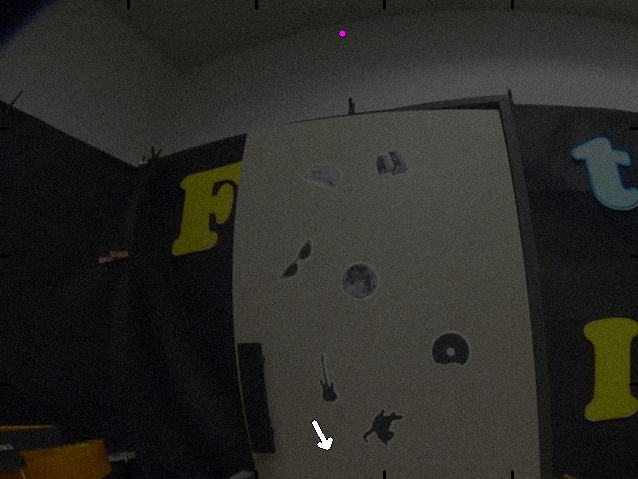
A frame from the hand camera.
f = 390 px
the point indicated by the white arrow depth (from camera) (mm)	378
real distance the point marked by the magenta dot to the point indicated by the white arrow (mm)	1487
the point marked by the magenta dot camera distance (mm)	1287
